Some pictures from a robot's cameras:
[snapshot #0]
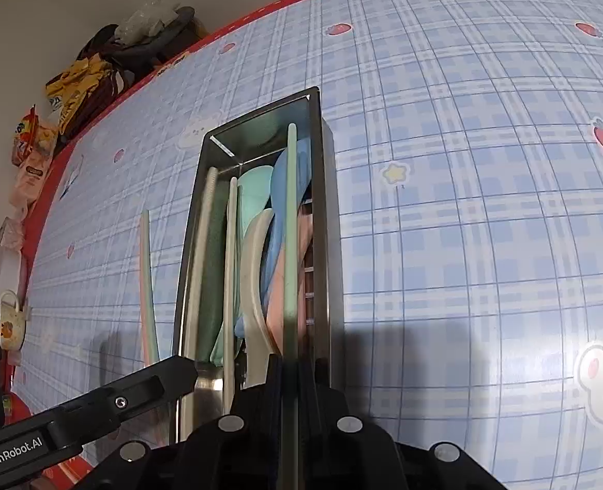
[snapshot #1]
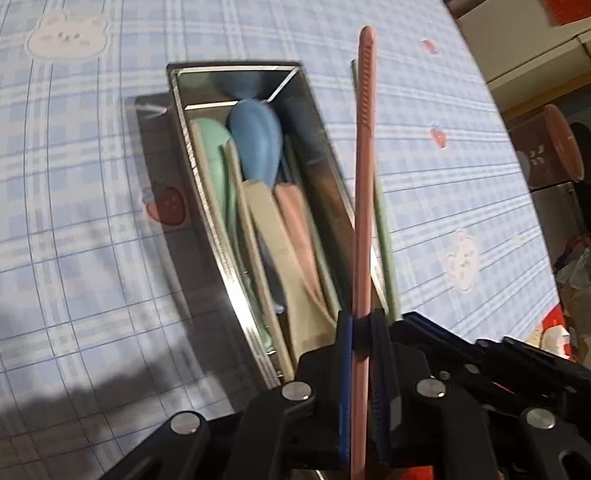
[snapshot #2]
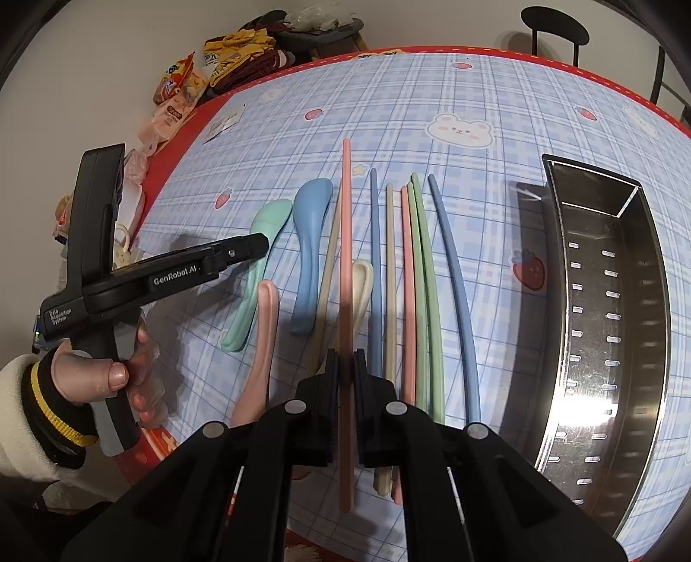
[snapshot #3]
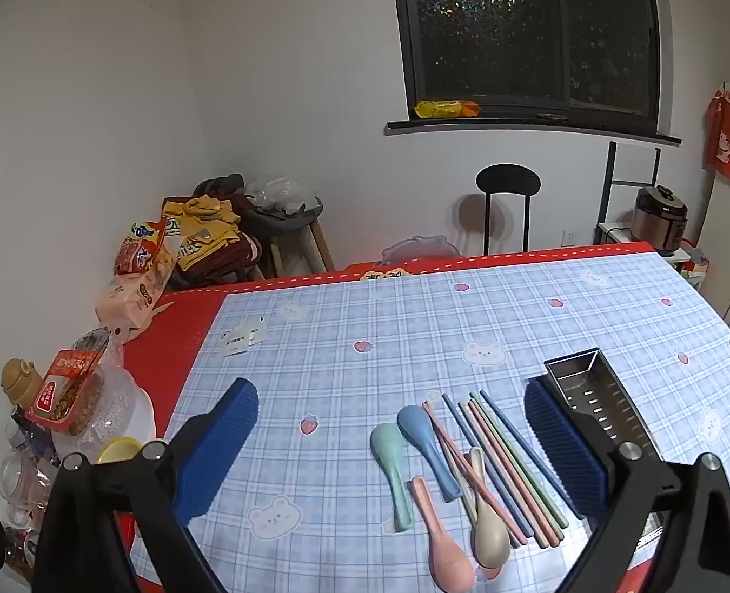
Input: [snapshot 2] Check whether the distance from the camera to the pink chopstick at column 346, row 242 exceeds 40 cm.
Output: Nope.
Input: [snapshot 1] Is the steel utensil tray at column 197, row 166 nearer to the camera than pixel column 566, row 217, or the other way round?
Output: The steel utensil tray at column 197, row 166 sits closer.
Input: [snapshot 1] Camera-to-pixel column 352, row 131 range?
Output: Depth: 29.3 cm.
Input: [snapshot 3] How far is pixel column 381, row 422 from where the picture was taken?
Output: Close to 41.5 cm.
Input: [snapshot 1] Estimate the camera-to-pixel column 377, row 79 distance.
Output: 32.9 cm from the camera.
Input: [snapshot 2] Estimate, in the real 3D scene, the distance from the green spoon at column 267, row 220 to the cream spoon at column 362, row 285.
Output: My estimate is 11.6 cm.
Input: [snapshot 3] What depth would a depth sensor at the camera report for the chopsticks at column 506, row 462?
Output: 33.2 cm from the camera.
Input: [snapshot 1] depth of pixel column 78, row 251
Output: Looks like 17.1 cm.
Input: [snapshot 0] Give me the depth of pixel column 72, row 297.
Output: About 33.8 cm from the camera.
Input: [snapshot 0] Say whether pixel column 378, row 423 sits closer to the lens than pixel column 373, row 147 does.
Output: Yep.
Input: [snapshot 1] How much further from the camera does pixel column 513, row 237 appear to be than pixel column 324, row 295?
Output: My estimate is 16.7 cm.
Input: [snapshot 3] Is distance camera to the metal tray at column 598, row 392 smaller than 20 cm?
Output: Nope.
